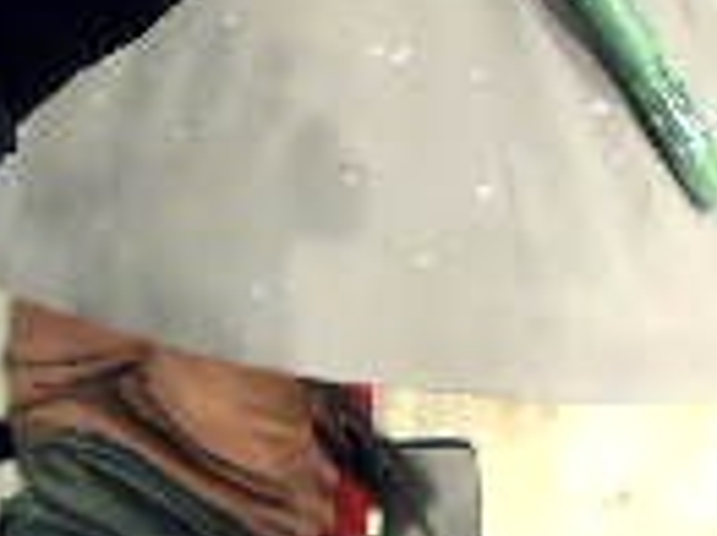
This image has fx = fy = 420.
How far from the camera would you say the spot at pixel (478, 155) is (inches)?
7.9
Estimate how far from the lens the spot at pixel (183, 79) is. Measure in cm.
19.1
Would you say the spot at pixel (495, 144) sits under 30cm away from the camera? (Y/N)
Y
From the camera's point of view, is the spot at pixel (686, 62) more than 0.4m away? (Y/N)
N
